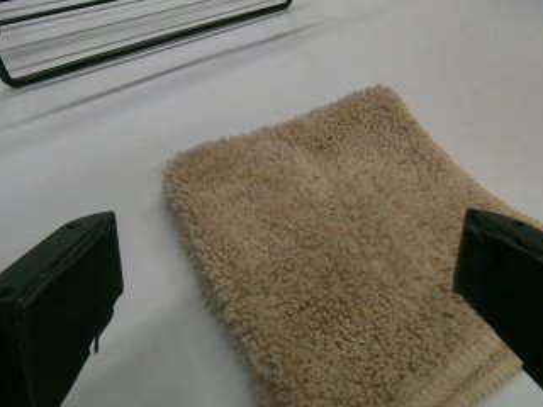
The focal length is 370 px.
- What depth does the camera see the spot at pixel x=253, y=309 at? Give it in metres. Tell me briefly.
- Estimated at 0.133 m.
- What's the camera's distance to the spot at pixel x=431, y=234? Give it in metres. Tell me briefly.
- About 0.158 m from the camera.
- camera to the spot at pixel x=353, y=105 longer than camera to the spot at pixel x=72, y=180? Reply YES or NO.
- YES.
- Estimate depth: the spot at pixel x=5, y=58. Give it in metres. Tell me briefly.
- About 0.190 m from the camera.
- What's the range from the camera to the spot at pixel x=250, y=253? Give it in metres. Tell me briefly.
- Maybe 0.145 m.
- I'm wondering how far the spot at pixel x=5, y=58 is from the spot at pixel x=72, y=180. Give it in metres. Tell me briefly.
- Somewhere around 0.095 m.
